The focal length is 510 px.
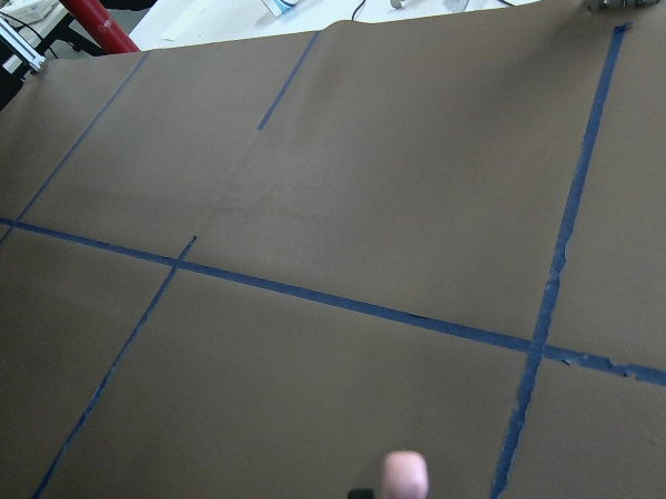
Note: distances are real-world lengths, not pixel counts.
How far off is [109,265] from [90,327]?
87 millimetres

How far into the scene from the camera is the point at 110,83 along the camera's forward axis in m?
0.961

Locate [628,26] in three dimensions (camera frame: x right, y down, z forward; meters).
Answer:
(0.288, -0.218, 0.491)

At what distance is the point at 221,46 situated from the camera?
84.7cm

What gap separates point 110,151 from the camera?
0.815m

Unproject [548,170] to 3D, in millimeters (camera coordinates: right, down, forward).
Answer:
(189, -69, 446)

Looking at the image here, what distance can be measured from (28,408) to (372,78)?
0.547 m

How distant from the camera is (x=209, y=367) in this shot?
1.610ft

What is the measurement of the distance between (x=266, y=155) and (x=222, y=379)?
0.933 ft

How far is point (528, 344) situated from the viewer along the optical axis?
37.3 centimetres

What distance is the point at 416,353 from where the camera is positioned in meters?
0.407

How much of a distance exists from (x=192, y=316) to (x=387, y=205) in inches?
9.15

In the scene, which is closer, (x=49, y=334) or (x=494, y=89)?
(x=494, y=89)

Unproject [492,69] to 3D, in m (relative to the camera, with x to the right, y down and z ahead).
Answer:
(0.170, -0.193, 0.543)

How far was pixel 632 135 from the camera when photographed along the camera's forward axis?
0.428m

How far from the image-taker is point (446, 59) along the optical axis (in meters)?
0.585

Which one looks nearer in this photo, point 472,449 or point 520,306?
point 472,449

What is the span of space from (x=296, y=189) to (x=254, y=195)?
0.057 meters

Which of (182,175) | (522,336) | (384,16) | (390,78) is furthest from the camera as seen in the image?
(384,16)

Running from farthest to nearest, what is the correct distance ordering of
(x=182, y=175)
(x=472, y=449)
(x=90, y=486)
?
(x=182, y=175) > (x=90, y=486) > (x=472, y=449)

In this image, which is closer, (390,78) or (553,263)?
(553,263)

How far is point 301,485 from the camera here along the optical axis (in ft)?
1.282

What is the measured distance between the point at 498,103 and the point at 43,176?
744 mm
